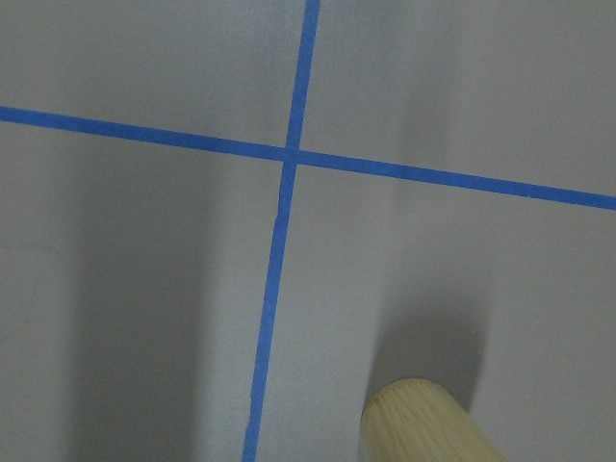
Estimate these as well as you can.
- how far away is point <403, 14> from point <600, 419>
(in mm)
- 346mm
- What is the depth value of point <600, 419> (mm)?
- 349mm
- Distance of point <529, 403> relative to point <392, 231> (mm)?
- 174mm
